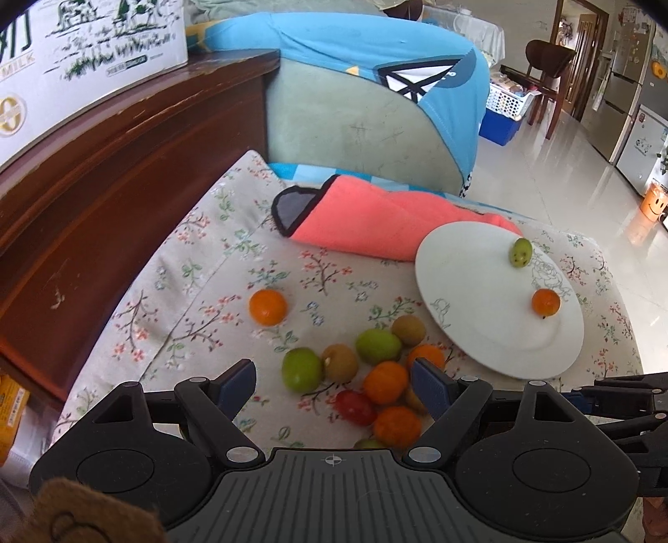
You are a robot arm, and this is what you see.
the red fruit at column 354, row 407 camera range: 20.3 cm
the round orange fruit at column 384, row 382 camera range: 20.6 cm
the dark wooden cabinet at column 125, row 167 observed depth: 20.0 cm
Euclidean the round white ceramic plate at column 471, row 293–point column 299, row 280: 17.0 cm
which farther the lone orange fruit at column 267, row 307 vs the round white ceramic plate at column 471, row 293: the round white ceramic plate
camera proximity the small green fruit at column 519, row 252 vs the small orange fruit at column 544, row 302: the small orange fruit
